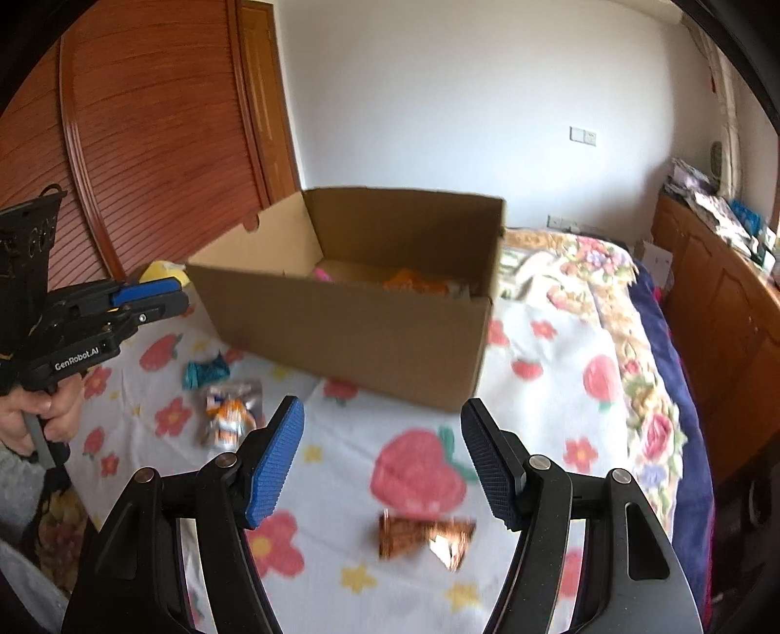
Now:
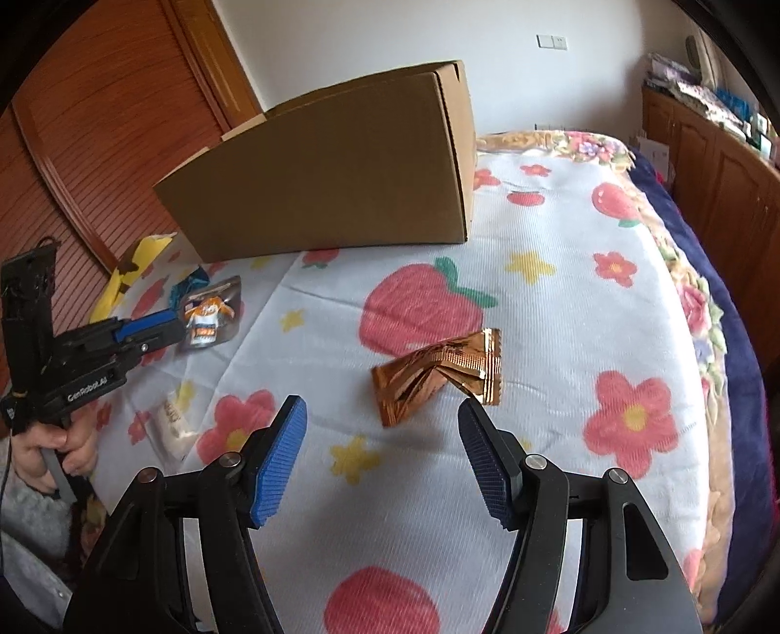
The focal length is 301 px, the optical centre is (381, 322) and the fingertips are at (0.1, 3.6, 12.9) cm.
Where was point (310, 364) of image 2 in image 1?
[326, 500]
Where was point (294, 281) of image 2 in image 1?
[316, 413]
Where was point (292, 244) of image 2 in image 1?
[313, 365]
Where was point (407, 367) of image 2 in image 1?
[406, 529]
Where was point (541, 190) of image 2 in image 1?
[542, 360]
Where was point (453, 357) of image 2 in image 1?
[440, 532]
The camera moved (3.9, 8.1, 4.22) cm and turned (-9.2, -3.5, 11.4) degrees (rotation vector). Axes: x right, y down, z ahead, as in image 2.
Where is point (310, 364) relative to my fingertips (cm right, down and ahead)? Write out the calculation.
Match in image 1: (326, 500)
Lens distortion: too large to triangulate
Depth by eye ≈ 17.6 cm
Right of the camera ≈ -4.3 cm
Down from the camera ≈ 2.5 cm
From the fingertips = (right, down, depth) − fingertips = (-4.3, 2.5, 17.6) − (0.1, 3.6, 12.9) = (-4.4, -1.1, 4.7) cm
Between the fingers? no
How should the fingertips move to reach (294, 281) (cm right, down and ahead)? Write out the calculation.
Match in image 1: (316, 413)
Lens distortion: too large to triangulate
Depth by eye ≈ 23.6 cm
Right of the camera ≈ -7.1 cm
Down from the camera ≈ -3.4 cm
From the fingertips = (right, down, depth) − fingertips = (-7.1, -3.4, 23.6) − (0.1, 3.6, 12.9) = (-7.2, -7.0, 10.7) cm
Between the fingers? no
